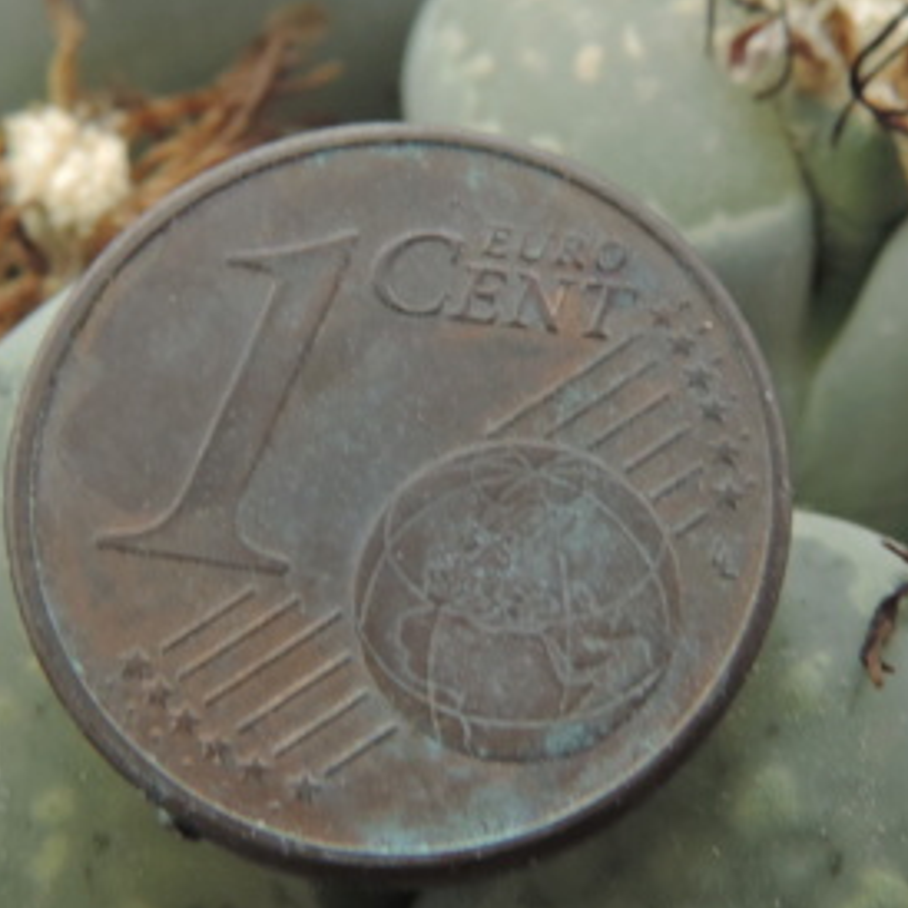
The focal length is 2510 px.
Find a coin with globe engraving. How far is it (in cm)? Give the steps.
Position in the image: (399, 505)
Endpoints: (14, 558), (783, 445)
Size in the image = sqrt((783 - 14)**2 + (558 - 445)**2) = 777 px
True size ~ 1.6 cm
Distance from the camera = focal length * true size / size in the image = 2510 * 1.6 / 777 = 5.2 cm
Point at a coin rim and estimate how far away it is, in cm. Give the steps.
Position in the image: (230, 820)
Endpoints: (4, 555), (793, 502)
Size in the image = sqrt((793 - 4)**2 + (555 - 502)**2) = 791 px
True size ~ 1.6 cm
Distance from the camera = focal length * true size / size in the image = 2510 * 1.6 / 791 = 5.1 cm
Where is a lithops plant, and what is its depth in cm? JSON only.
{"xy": [896, 154], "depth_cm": 6.2}
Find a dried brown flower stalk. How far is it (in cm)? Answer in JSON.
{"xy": [18, 193], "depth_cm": 6.5}
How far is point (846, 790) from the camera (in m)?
0.052
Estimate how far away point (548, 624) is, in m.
0.050
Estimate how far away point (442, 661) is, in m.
0.050
